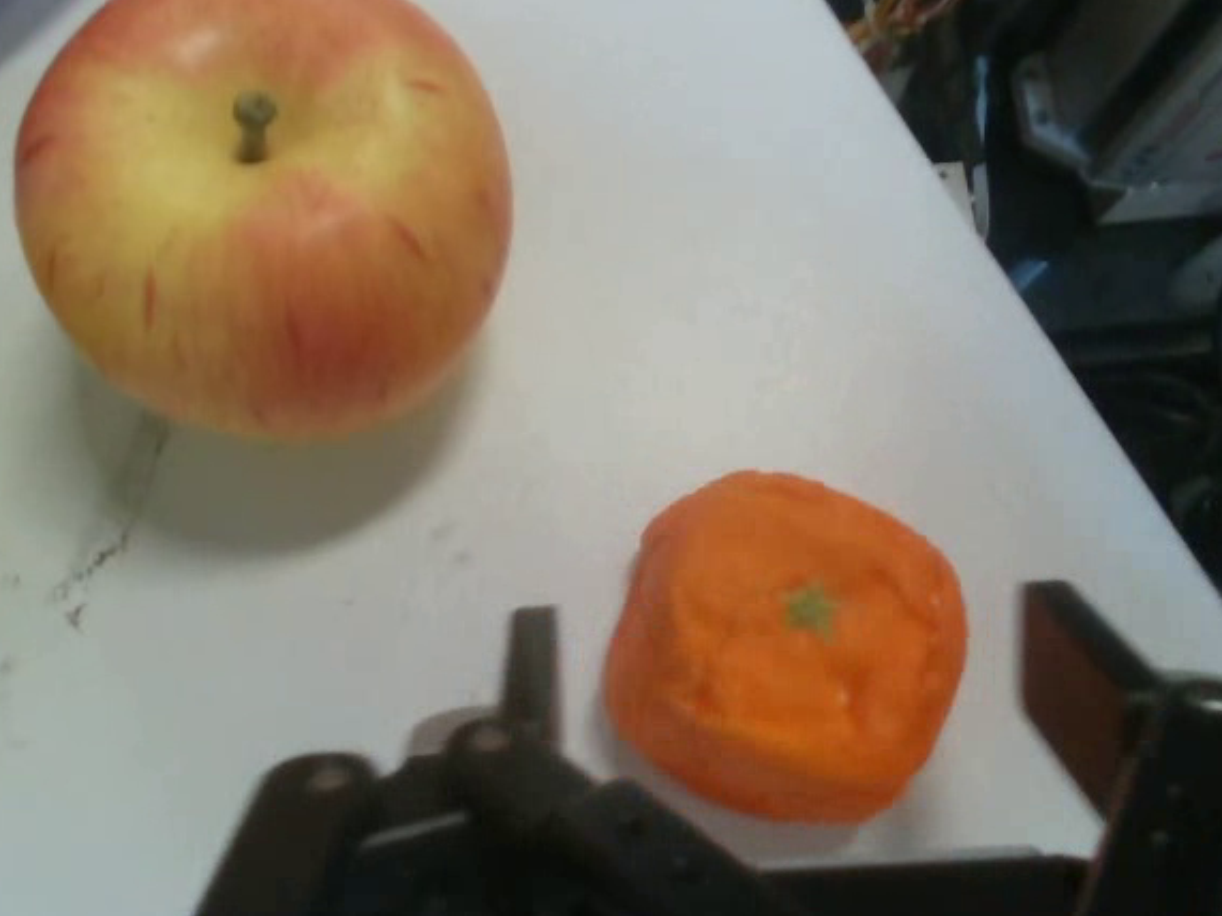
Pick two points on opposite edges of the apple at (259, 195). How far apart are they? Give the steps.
True size ≈ 7.2 cm
Endpoints: (16, 195), (510, 195)
Apparent size = 510 − 16 = 494 px
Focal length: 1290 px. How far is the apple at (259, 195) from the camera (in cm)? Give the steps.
Depth = focal length × true size / apparent size = 1290 × 7.2 / 494 = 18.8 cm
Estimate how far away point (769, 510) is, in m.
0.21
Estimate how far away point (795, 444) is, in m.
0.26
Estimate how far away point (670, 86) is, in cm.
27.8
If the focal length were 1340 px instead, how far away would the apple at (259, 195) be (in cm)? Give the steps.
Depth = focal length × true size / apparent size = 1340 × 7.2 / 494 = 19.5 cm
